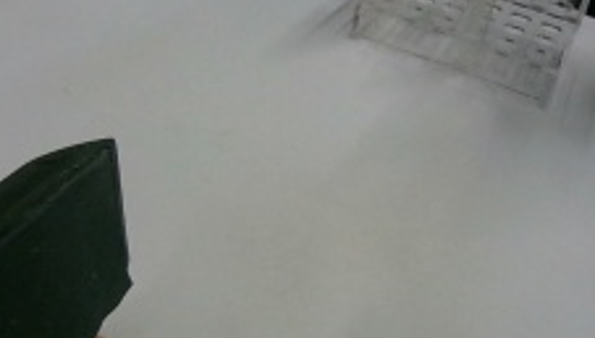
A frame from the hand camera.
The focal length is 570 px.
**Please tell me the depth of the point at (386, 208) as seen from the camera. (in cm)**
The camera is separated from the point at (386, 208) by 30.6 cm.

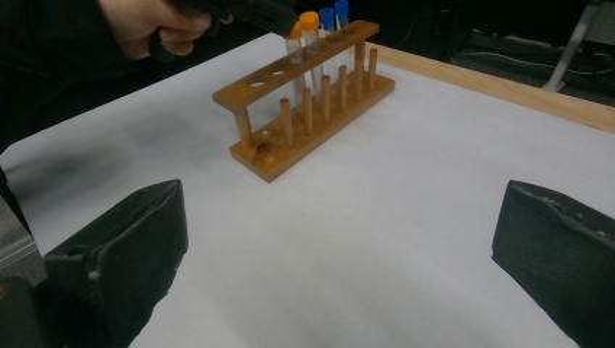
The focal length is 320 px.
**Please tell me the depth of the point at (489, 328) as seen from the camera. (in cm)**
The camera is separated from the point at (489, 328) by 21.5 cm.

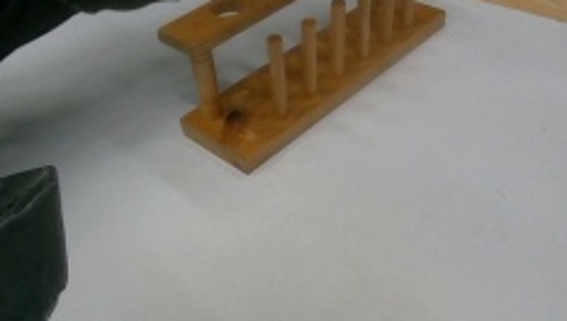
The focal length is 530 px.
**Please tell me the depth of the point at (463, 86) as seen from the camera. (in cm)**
The camera is separated from the point at (463, 86) by 39.4 cm.

